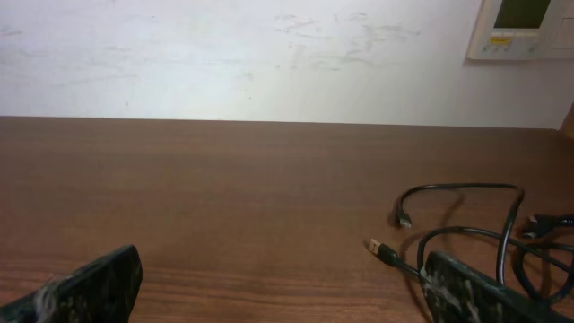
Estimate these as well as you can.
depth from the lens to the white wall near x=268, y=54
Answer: 56.7 centimeters
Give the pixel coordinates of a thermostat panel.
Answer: x=523, y=26
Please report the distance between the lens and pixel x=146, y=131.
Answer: 58.3 centimeters
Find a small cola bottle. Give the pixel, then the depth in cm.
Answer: no small cola bottle in view
